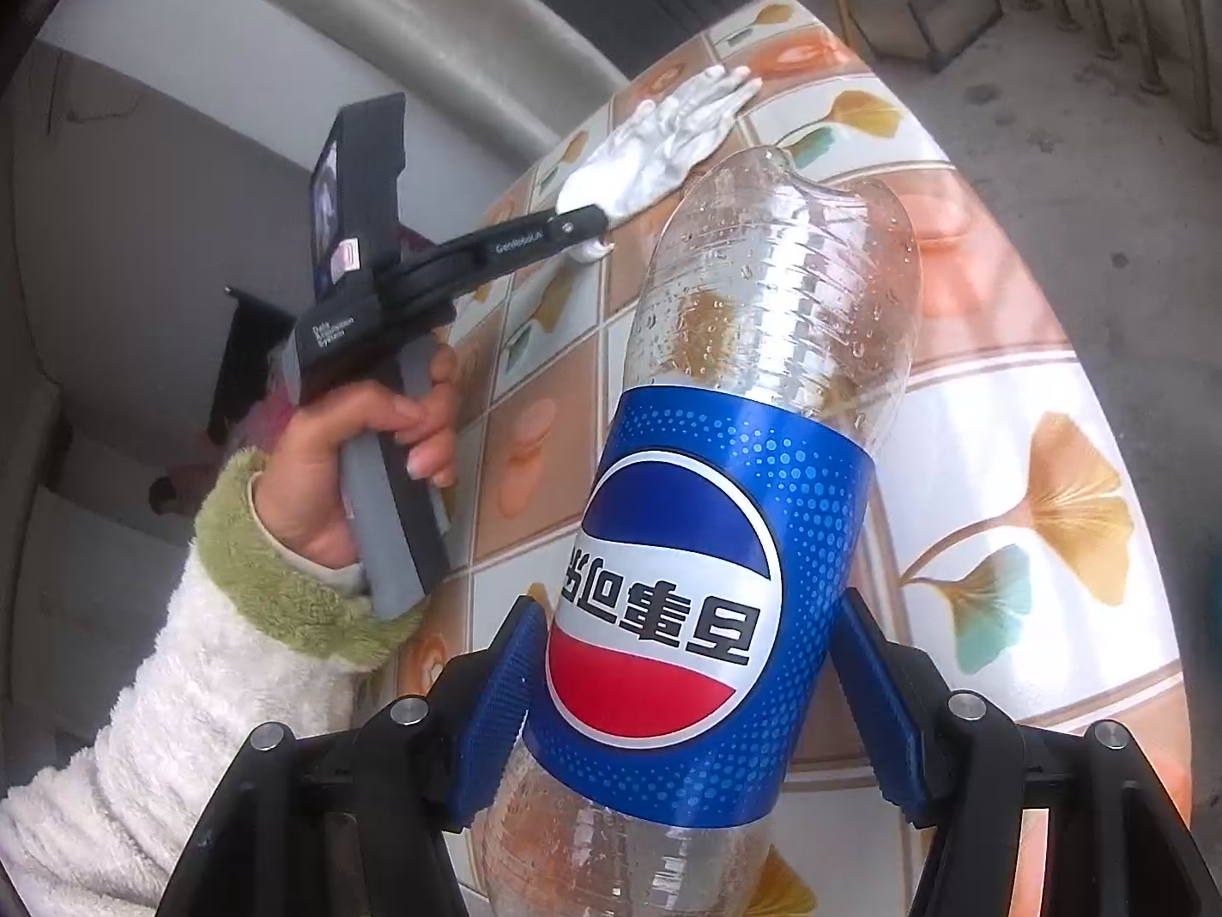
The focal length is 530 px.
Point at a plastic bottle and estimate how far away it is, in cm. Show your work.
Location: (771, 342)
Endpoints: (569, 560), (825, 635)
Span in pixels = sqrt((825 - 569)**2 + (635 - 560)**2) = 267 px
True span ~ 5.3 cm
Distance from the camera = focal length * true span / span in pixels = 530 * 5.3 / 267 = 10.5 cm
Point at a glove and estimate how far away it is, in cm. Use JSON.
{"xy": [652, 152], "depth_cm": 25.1}
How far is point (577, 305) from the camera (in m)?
0.239
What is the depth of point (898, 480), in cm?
11.5
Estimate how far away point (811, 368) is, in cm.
9.8
